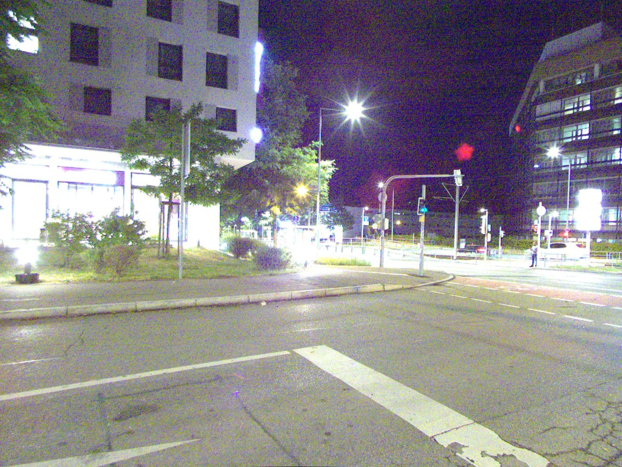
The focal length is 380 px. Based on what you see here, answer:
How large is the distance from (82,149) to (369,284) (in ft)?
46.1

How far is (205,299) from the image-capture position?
7.44 metres

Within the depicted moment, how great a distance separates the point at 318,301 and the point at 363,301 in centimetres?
97

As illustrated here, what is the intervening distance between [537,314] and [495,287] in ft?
13.5

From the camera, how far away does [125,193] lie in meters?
19.1

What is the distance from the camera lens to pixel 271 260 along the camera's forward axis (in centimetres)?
1224

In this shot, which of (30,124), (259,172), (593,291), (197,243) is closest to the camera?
(30,124)

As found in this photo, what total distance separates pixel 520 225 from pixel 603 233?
16.4 metres

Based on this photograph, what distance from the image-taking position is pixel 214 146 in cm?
1451

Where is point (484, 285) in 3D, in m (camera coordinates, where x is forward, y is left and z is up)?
(11.91, -5.29, -1.53)

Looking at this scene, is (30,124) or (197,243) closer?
(30,124)

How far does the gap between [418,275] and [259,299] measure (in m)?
7.59

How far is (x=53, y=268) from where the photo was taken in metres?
9.40

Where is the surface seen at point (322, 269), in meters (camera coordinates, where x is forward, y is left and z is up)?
(12.63, -0.37, -1.14)

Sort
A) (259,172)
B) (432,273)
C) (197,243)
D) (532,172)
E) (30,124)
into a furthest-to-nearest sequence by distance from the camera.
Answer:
1. (532,172)
2. (259,172)
3. (197,243)
4. (432,273)
5. (30,124)

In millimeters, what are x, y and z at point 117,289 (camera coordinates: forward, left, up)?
(7506, 3873, -1072)

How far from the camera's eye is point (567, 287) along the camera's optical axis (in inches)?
475

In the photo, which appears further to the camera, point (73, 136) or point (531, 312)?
point (73, 136)

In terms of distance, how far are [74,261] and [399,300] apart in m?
9.31

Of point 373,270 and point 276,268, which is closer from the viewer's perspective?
point 276,268

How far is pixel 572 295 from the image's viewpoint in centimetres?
1042

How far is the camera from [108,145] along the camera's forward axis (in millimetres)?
16246

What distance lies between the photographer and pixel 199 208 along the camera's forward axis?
2086cm
